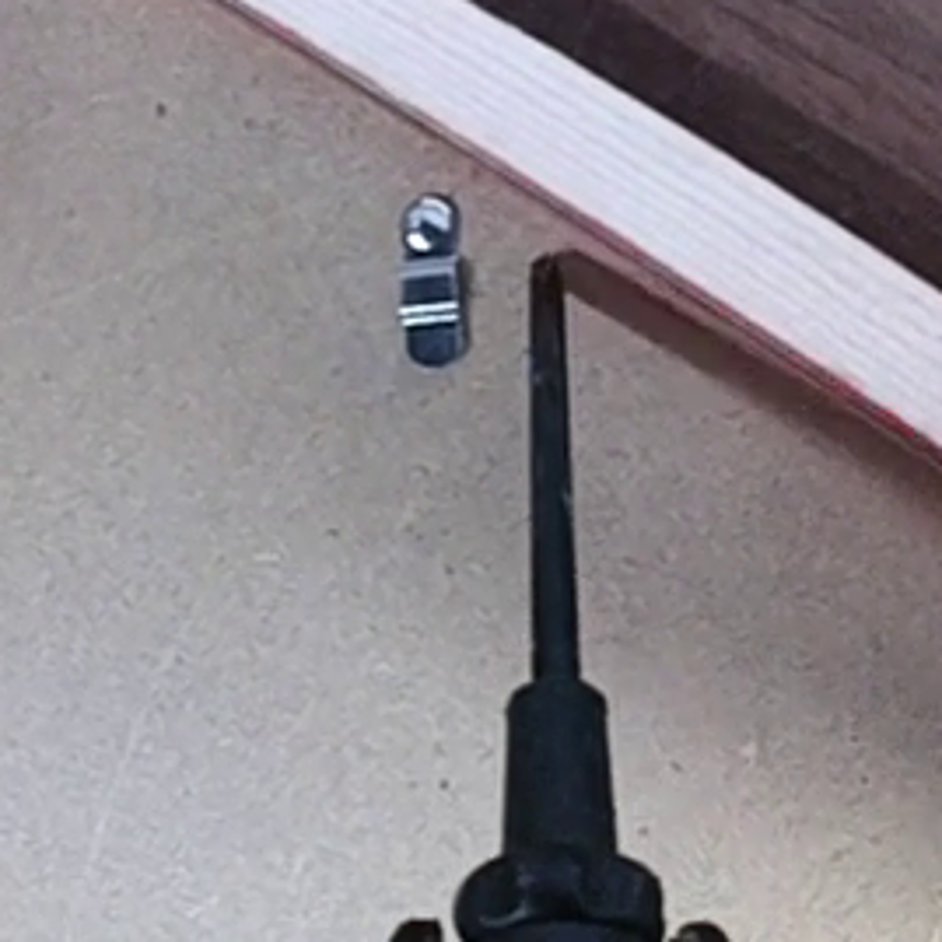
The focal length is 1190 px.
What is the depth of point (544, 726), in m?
0.101
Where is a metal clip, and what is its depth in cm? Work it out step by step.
Location: (432, 281)
Edges: (434, 194), (434, 365)
Span in pixels = 365 - 194 = 171 px
Real span: about 2.3 cm
Distance from the camera = focal length * real span / span in pixels = 1190 * 2.3 / 171 = 16.0 cm
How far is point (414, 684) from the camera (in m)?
0.152
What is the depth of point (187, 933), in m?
0.153
